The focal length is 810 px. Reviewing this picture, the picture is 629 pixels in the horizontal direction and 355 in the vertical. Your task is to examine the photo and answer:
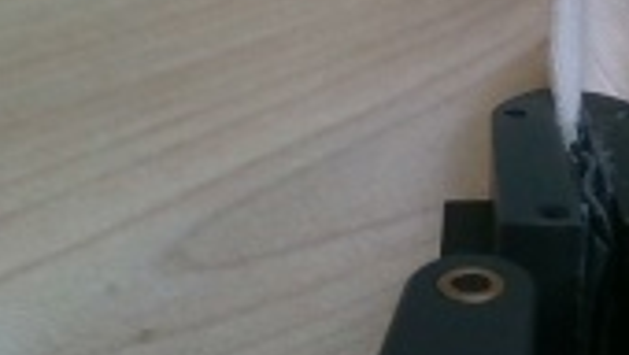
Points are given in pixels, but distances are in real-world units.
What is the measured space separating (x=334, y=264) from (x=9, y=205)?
4.4 cm

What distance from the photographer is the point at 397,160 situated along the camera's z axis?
0.409 feet

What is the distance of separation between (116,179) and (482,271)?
6.2 centimetres

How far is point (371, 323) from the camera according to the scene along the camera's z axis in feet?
0.374

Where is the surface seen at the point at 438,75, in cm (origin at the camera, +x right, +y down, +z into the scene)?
(2.1, -1.7, 13.1)

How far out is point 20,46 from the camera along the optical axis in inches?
4.99

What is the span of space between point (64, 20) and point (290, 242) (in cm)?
4.8

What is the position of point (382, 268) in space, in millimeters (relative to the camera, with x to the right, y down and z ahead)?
(10, 13, 117)

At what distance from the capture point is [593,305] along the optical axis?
82mm

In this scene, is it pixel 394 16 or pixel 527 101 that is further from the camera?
pixel 394 16

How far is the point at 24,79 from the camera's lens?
12.5 cm

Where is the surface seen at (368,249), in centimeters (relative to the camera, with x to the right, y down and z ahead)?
(0.8, 1.0, 11.9)

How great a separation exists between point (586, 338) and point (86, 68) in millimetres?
82

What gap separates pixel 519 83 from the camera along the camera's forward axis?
0.129 m

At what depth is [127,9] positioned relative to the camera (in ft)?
0.430

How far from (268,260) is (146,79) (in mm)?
33

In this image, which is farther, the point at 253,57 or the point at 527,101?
the point at 253,57

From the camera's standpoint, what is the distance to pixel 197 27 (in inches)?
5.15

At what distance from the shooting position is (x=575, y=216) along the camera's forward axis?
79mm
